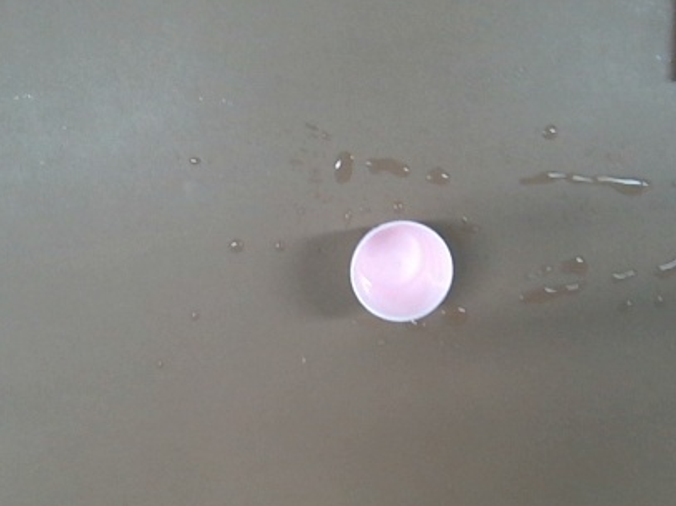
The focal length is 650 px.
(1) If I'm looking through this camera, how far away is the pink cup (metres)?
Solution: ~0.507 meters
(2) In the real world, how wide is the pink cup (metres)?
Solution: ~0.077 meters
